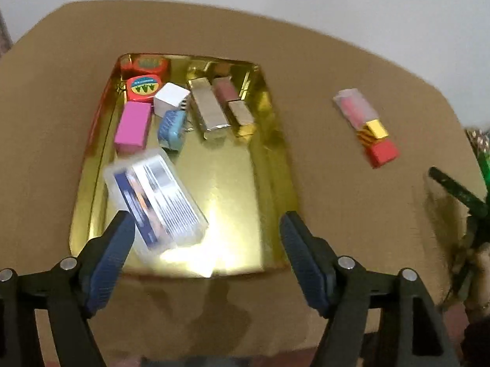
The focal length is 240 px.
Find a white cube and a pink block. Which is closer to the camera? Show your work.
White cube: at (171, 96), depth ≈ 26.1 cm
Pink block: at (130, 140), depth ≈ 23.7 cm
Compare the depths: 23.7 < 26.1
Closer: pink block
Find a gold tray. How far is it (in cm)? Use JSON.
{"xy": [239, 181], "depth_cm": 25.0}
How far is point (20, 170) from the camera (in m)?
0.220
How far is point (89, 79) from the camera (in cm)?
31.3
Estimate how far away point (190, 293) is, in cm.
18.3
